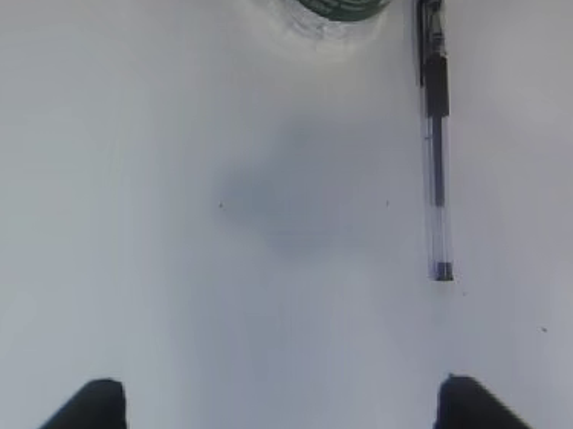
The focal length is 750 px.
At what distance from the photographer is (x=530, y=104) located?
0.40 meters

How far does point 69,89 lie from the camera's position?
344 millimetres

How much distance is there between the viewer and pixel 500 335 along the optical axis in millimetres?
377

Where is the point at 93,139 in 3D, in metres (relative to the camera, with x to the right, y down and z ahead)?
(-0.088, -0.034, 0.343)

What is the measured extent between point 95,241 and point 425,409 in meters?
0.17

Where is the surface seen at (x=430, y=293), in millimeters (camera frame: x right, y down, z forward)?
(71, 39, 371)

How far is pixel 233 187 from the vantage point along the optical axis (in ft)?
1.17

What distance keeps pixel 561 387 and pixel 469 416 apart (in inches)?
12.02

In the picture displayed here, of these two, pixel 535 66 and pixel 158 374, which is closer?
pixel 158 374

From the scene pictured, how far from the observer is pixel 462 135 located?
38.9cm

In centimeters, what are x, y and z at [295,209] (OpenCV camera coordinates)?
(0.4, -0.2, 36.1)

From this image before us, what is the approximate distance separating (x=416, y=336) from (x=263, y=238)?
0.09 metres

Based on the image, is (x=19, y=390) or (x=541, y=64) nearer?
(x=19, y=390)

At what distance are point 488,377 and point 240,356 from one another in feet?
0.41

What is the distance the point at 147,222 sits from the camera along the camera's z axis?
343 mm

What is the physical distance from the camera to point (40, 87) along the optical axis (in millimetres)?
341

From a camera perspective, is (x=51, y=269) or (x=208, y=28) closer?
(x=51, y=269)

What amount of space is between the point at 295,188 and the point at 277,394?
98mm

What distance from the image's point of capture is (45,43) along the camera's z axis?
0.34m

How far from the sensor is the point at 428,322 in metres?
0.37

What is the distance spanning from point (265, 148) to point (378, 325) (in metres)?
0.10

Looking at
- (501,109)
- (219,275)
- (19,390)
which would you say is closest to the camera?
(19,390)

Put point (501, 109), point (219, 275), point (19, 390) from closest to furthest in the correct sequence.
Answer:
point (19, 390)
point (219, 275)
point (501, 109)
